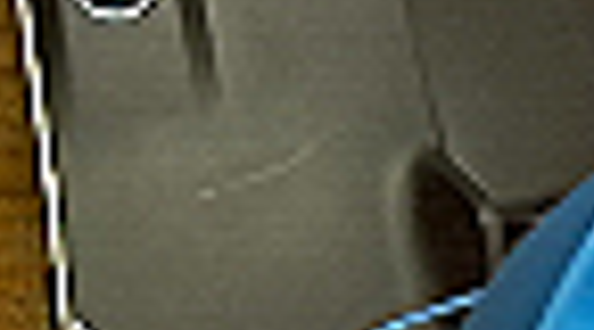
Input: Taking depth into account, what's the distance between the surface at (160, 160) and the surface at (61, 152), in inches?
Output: 2.2 in
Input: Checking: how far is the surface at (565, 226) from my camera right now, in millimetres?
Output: 131 mm
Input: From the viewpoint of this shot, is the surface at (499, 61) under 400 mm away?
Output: nope
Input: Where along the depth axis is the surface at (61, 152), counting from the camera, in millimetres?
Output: 415 mm
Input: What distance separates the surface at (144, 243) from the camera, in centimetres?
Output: 40.4 cm
